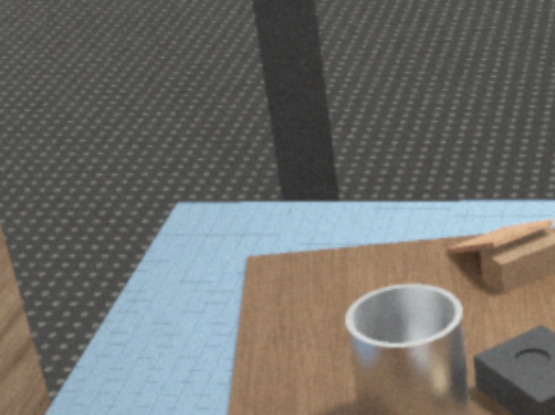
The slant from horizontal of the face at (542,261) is 89°.
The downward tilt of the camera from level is 27°.
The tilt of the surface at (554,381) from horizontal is 2°.
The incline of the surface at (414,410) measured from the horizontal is 90°.
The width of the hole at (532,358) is 3 cm.
